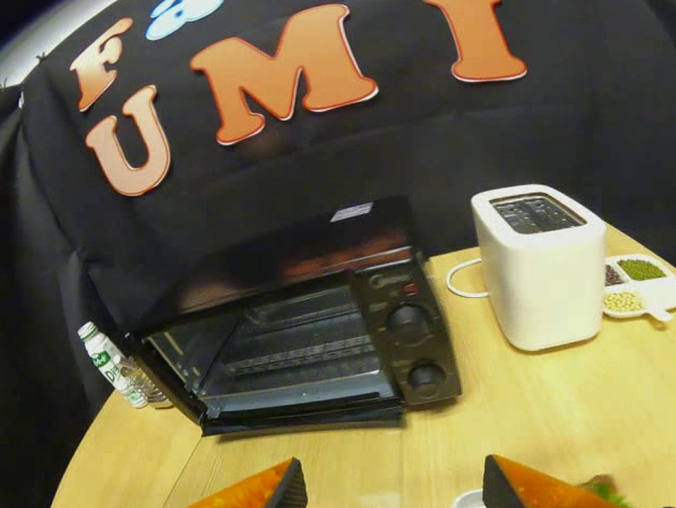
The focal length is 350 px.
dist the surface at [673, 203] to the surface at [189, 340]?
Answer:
About 39.6 inches.
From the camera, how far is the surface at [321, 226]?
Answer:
Its depth is about 16.6 inches.
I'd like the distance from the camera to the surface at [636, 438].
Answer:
That's 7.2 inches.
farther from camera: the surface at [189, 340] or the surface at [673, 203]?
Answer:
The surface at [673, 203] is further.
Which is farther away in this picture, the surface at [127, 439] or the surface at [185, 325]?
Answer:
Probably the surface at [127, 439].
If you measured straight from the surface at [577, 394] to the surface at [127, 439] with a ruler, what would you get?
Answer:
They're about 25.5 inches apart.
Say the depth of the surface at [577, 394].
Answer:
Somewhere near 10.4 inches.
